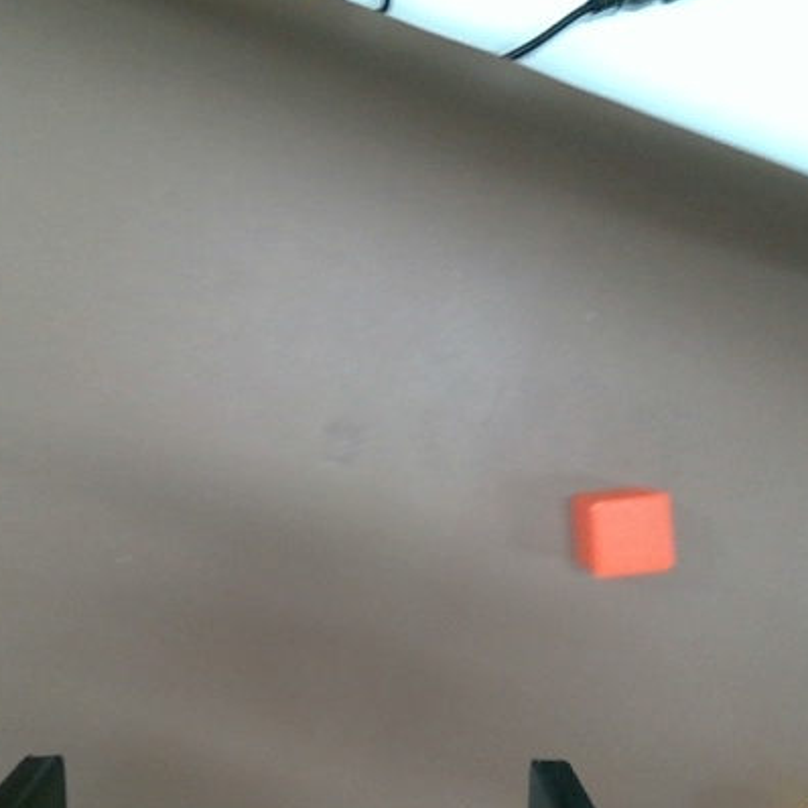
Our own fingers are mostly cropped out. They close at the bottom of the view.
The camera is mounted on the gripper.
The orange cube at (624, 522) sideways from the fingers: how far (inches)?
7.3 inches right.
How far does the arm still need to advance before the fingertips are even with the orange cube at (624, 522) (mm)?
341 millimetres.
